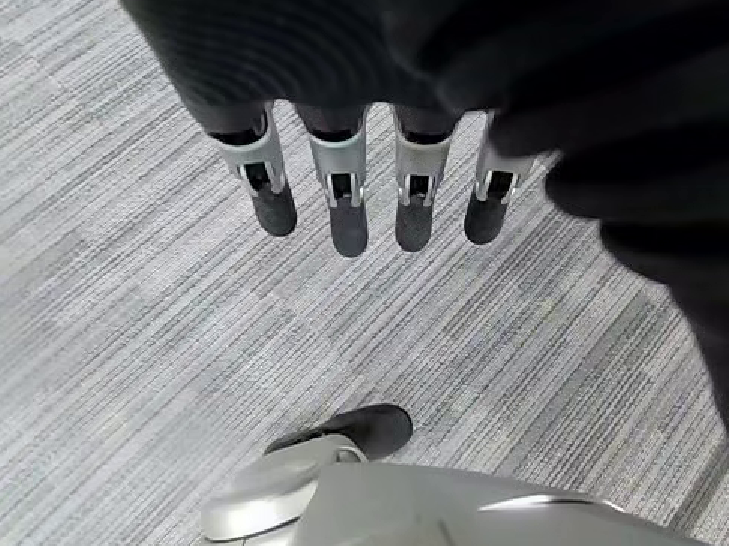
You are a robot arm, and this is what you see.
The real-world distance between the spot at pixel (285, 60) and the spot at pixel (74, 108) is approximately 684 mm.
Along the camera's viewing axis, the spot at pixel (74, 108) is 662 mm out.
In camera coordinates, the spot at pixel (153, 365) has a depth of 566 mm.
